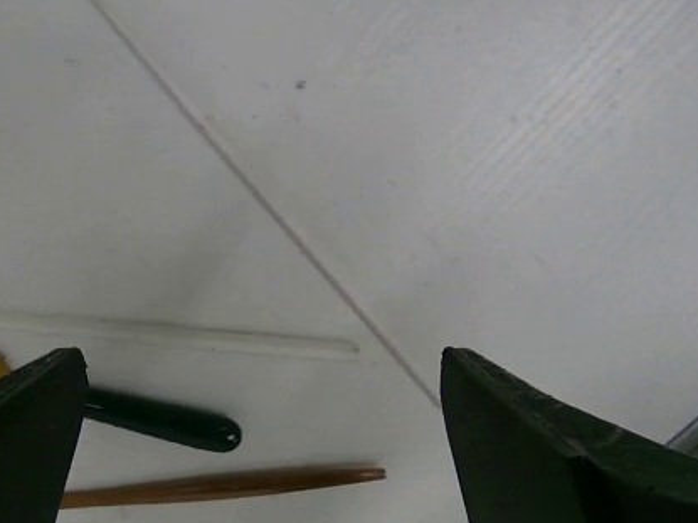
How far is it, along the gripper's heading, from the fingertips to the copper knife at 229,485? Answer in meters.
I'd say 0.03 m.
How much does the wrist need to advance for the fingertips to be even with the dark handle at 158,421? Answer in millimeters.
The dark handle at 158,421: 39 mm.
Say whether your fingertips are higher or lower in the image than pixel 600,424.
In the image, the fingertips appear higher than pixel 600,424.
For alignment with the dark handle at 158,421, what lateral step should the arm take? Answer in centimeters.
4 cm to the left, approximately.
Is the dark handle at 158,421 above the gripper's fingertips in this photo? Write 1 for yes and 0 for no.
0.
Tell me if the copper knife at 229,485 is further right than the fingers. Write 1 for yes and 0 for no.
0
